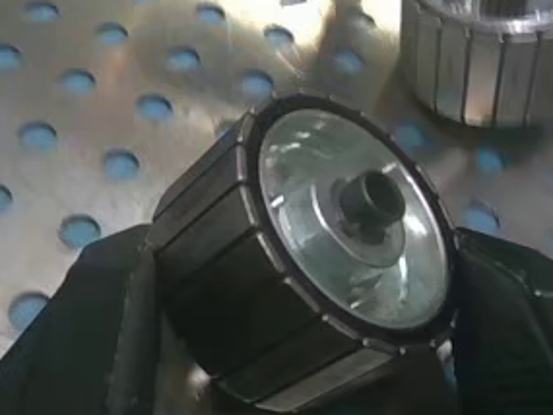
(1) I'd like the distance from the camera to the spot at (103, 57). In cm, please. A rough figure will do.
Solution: approximately 15 centimetres
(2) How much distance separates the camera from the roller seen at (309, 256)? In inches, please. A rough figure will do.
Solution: approximately 4 inches
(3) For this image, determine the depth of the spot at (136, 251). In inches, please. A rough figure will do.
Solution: approximately 4 inches
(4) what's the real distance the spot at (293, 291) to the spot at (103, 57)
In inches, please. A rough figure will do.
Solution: approximately 3 inches
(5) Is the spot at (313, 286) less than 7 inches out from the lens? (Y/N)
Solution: Y
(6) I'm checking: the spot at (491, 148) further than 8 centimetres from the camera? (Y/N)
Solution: Y
